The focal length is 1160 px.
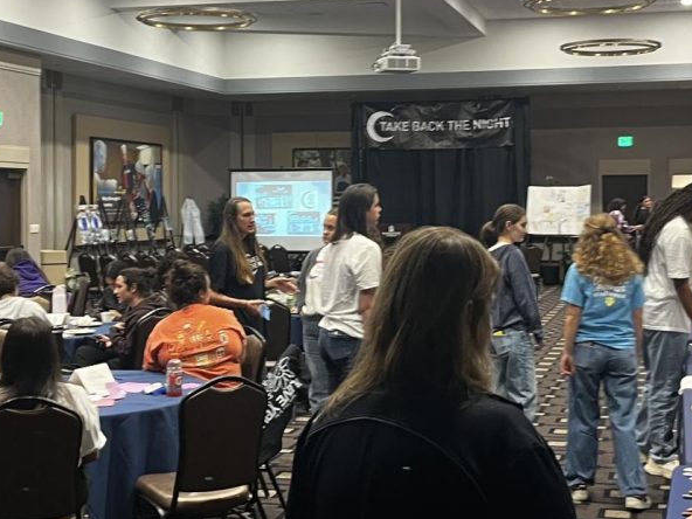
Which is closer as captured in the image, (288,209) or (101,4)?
(101,4)

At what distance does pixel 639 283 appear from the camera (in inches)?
225

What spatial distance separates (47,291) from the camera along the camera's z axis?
411 inches

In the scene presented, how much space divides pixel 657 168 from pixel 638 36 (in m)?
3.44

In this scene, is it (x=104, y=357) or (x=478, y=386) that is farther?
(x=104, y=357)

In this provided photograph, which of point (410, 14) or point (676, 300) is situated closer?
point (676, 300)

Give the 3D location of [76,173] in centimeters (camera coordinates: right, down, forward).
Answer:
(-402, -127, 1814)

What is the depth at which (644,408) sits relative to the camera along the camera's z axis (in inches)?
261

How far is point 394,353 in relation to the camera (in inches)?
65.5

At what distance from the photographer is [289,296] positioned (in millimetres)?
9605

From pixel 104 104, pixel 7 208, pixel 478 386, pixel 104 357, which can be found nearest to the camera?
pixel 478 386

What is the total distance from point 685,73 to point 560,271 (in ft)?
14.8

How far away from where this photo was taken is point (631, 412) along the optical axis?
570cm

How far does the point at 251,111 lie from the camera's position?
22.8m

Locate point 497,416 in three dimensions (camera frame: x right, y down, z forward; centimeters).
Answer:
(21, 22, 162)

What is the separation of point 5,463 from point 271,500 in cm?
220

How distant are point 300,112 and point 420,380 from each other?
21.4 metres

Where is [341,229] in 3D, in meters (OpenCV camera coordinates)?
(-0.02, -0.16, 6.22)

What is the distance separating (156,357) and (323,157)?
17214mm

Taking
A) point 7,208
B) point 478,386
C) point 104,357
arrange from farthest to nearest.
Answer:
point 7,208
point 104,357
point 478,386

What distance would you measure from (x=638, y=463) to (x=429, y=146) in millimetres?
15755

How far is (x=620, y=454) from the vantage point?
5769 millimetres

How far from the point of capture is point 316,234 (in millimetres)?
19507
